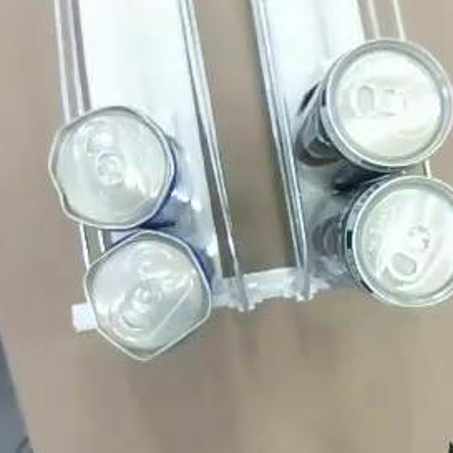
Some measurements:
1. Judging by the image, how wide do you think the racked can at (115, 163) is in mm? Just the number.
53
